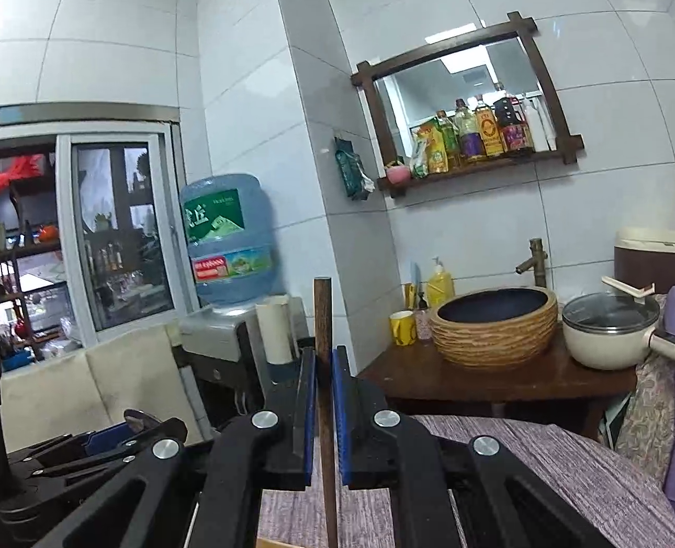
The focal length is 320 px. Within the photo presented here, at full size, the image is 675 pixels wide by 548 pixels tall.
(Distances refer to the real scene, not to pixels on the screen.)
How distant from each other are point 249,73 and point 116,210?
26.17 inches

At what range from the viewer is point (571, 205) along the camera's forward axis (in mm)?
831

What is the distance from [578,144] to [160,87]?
1491 mm

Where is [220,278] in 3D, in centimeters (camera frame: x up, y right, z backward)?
(-1.2, -32.4, -85.6)

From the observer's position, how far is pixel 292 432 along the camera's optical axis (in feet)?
0.241

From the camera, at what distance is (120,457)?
114mm

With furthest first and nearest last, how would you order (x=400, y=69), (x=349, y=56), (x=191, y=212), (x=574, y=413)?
(x=349, y=56), (x=400, y=69), (x=191, y=212), (x=574, y=413)

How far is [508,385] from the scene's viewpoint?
63.7 cm

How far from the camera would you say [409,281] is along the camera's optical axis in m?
1.208

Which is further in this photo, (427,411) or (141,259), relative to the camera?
(141,259)

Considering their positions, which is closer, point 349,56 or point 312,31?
point 312,31

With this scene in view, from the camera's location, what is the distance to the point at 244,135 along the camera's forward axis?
39.85 inches

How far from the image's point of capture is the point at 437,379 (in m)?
0.772

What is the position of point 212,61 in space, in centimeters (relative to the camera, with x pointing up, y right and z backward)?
(88.8, -50.9, -105.2)

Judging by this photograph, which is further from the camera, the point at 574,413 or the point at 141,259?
the point at 141,259

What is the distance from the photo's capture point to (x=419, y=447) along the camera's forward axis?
0.064 metres

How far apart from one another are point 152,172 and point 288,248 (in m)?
0.571

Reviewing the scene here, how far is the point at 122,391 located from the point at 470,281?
3.970 feet

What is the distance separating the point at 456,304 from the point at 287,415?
0.967 meters

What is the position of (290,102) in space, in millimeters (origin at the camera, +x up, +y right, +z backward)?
(526, -138, -882)

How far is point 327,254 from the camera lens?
91.8 cm

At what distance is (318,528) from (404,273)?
0.975 m

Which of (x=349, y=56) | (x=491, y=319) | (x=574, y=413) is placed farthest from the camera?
(x=349, y=56)
